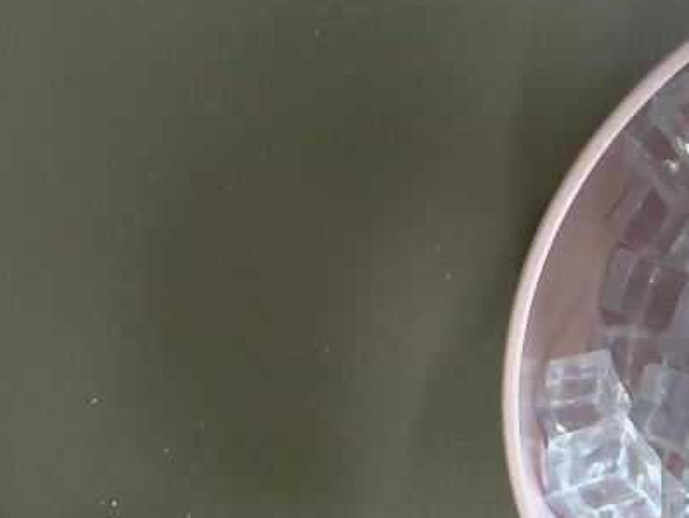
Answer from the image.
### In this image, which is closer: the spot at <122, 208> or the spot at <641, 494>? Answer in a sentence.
Checking the spot at <122, 208> against the spot at <641, 494>, the one with less depth is the spot at <641, 494>.

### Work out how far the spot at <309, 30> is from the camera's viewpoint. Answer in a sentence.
The z-distance from the camera to the spot at <309, 30> is 27.0 cm.

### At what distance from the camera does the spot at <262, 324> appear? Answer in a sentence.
The spot at <262, 324> appears at a camera distance of 28.6 cm.

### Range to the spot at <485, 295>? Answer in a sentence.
The range from the camera to the spot at <485, 295> is 27.8 cm.

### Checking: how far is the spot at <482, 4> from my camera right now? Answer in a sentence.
The spot at <482, 4> appears at a camera distance of 26.4 cm.

